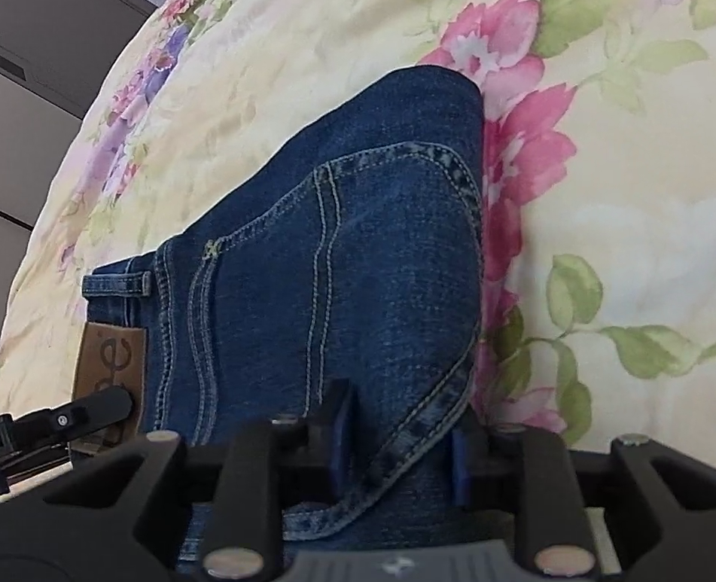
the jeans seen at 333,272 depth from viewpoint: 7in
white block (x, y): Not found
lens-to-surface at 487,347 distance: 6in
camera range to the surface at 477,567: 2in
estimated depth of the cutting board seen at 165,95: Can't see any cutting board
